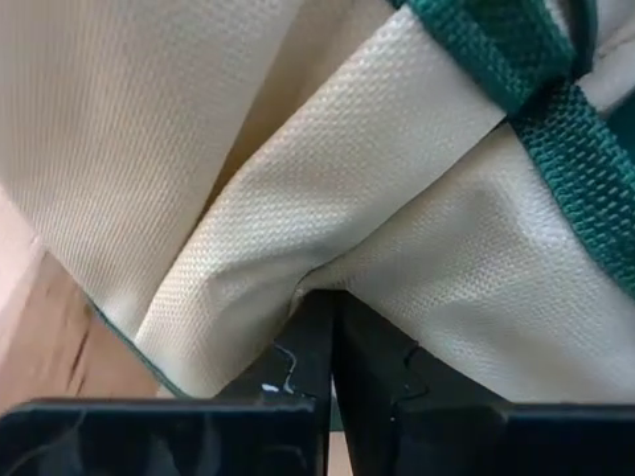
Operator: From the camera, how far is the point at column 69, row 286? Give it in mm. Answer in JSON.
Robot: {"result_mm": 109}
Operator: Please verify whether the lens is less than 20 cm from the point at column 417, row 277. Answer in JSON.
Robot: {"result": true}
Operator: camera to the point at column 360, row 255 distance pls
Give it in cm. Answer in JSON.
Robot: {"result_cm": 9.3}
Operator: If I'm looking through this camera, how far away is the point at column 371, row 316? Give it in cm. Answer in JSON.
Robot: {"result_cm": 8.8}
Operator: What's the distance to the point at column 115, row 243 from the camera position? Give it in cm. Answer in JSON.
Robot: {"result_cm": 8.6}
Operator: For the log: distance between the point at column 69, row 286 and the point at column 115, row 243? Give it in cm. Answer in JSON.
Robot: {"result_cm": 3.6}
